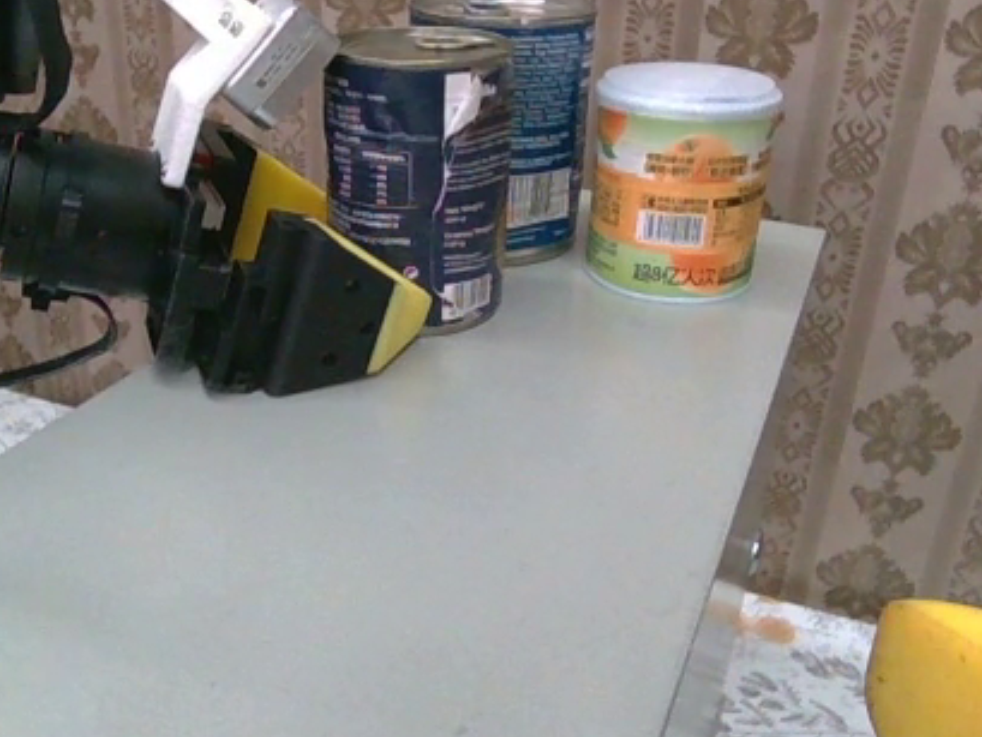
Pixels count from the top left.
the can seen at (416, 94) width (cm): 7
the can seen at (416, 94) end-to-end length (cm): 10
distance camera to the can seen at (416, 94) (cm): 33
